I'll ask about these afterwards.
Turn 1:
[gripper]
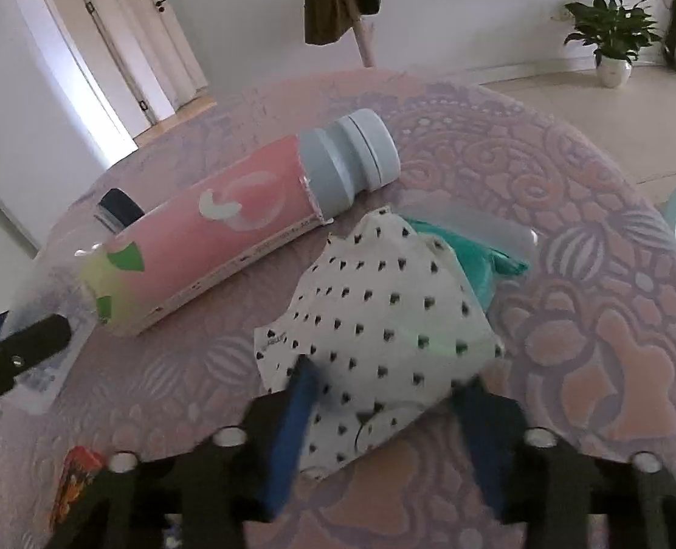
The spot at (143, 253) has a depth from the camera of 15.1 cm.
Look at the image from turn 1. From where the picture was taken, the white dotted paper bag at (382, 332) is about 10.3 cm away.
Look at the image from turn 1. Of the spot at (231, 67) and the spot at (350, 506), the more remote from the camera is the spot at (231, 67).
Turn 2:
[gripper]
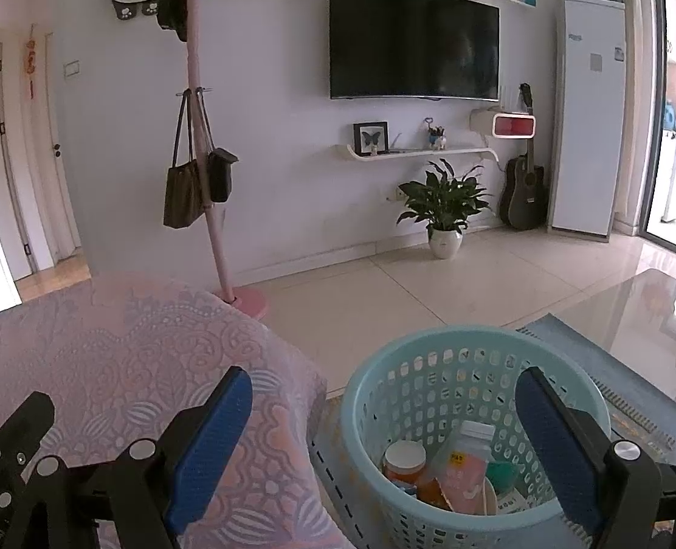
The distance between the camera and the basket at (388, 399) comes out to 41.4 cm.
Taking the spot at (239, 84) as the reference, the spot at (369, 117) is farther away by 28.7 cm.
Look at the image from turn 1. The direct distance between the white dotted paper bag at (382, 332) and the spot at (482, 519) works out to 6.7 cm.
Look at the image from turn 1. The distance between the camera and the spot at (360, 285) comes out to 11.2 cm.
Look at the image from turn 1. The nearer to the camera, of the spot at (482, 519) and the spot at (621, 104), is the spot at (482, 519).
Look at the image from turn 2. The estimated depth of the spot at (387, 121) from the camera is 184.0 cm.
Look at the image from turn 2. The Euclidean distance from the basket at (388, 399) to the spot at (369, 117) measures 167.9 cm.
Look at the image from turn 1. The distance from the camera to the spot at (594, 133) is 115.0 cm.
